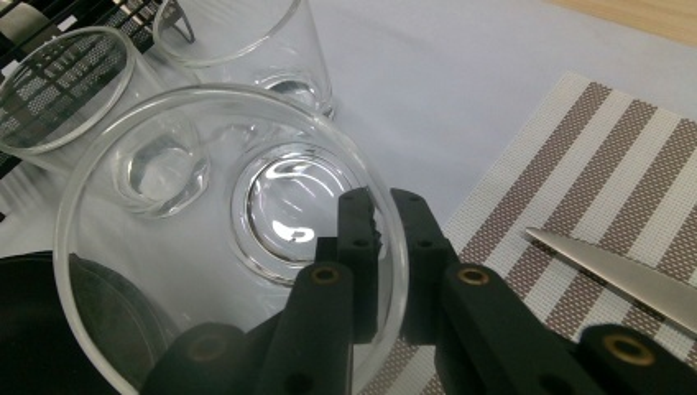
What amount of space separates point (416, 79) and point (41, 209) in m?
0.269

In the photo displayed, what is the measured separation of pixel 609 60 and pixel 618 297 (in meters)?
0.136

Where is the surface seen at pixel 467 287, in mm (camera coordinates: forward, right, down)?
(68, 23, 17)

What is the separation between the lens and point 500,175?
0.187 metres

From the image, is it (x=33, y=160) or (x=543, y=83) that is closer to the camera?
(x=33, y=160)

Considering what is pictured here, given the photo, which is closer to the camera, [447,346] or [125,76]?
[447,346]

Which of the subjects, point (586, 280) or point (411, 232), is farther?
point (586, 280)

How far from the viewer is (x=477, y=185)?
0.188 meters

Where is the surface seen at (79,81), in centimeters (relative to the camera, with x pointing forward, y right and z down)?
(22.8, -17.3, -7.4)

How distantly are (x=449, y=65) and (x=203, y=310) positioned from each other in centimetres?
19.8

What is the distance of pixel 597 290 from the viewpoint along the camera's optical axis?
6.13 inches

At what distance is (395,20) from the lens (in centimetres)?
25.2

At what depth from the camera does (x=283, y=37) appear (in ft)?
0.495

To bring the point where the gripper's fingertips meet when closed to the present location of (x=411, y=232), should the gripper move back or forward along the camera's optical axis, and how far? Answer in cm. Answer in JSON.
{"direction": "back", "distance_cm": 2.7}

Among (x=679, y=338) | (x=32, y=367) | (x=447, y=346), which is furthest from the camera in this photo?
(x=32, y=367)

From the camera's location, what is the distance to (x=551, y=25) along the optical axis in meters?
0.222

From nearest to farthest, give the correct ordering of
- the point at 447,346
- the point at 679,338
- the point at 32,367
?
the point at 447,346 → the point at 679,338 → the point at 32,367

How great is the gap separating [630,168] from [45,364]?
303mm

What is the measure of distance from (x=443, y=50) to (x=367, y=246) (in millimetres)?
194

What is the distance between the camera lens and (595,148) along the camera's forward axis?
0.183 meters

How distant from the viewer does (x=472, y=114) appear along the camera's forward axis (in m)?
0.207

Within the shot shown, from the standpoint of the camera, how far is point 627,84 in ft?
0.639

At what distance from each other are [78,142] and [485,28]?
236 millimetres

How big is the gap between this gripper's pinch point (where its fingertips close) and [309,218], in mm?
56

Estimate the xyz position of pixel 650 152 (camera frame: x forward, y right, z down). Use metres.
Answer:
(0.176, 0.150, -0.022)

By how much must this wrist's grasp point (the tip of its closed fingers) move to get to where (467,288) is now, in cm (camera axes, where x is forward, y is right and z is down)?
(-4.5, 1.4, 1.1)

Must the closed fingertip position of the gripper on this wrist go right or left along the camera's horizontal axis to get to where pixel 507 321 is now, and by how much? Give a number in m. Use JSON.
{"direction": "right", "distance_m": 0.017}
